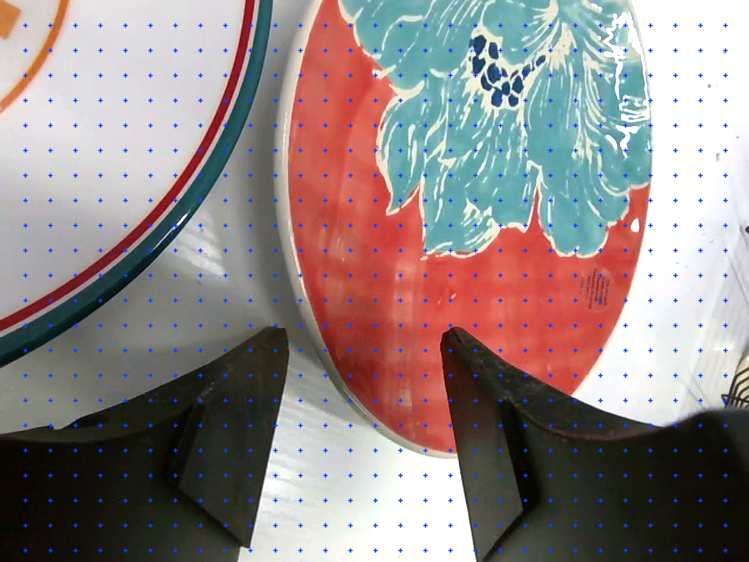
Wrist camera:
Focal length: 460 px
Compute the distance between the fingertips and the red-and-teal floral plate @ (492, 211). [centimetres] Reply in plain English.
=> Distance from the fingertips to the red-and-teal floral plate @ (492, 211): 8.3 cm.
